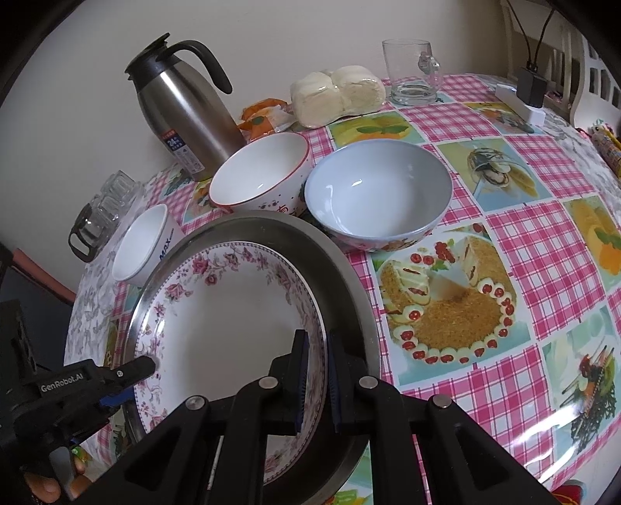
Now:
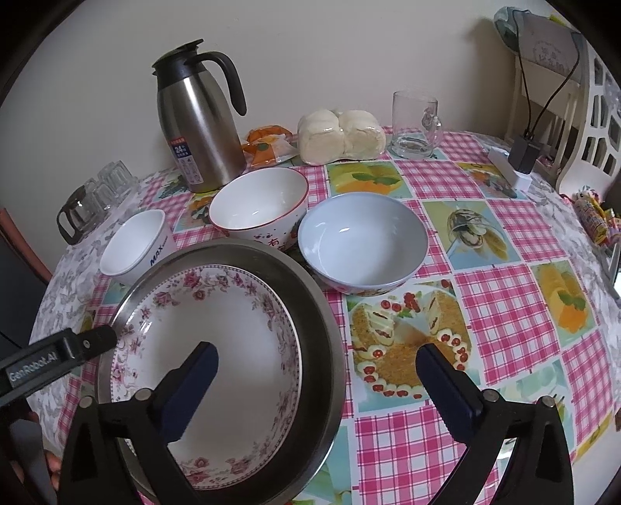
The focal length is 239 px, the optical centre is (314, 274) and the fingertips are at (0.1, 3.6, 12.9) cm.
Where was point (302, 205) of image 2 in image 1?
[305, 164]
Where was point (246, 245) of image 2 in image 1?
[250, 216]
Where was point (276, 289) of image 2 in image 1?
[288, 256]
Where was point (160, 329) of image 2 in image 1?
[177, 324]
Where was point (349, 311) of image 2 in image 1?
[376, 271]
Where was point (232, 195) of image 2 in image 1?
[231, 171]
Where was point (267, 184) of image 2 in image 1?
[265, 152]
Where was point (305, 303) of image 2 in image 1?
[323, 266]
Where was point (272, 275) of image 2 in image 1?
[283, 243]
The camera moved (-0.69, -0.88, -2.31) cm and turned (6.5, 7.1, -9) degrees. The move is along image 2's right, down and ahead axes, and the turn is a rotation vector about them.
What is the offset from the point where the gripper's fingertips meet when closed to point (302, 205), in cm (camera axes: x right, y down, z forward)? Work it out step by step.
Same point in image 1: (305, 164)
Lens distortion: too large to triangulate
Depth by eye ~ 22.3 cm
Right of the camera ~ -1.2 cm
Down from the camera ~ -6.6 cm
Offset = (right, down, depth) - fingertips = (-1.2, -6.6, 22.3) - (0.1, 3.6, 12.9) = (-1.3, -10.2, 9.4) cm
Is that point where the fingertips would close? no
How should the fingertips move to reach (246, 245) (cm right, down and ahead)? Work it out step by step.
Same point in image 1: (250, 216)
Lens distortion: small
Corrected for the turn = (250, 216) rotated by (-6.5, -7.1, 9) degrees = (227, 231)
Parallax in x = 227 - 246 = -19 px
Pixels from centre = 227 - 314 = -87 px
Depth = (focal length * move right - pixels from centre * move ahead) / parallax = (239 * (-0.69) - (-87) * (-2.31)) / (-19) = (-164.91 - 200.97) / (-19) = -365.88 / (-19) = 19.3 cm
Right of the camera ~ -5.7 cm
Down from the camera ~ -2.4 cm
Offset = (right, down, depth) - fingertips = (-5.7, -2.4, 19.3) - (0.1, 3.6, 12.9) = (-5.8, -6.0, 6.4) cm
Is that point where the fingertips would close? no
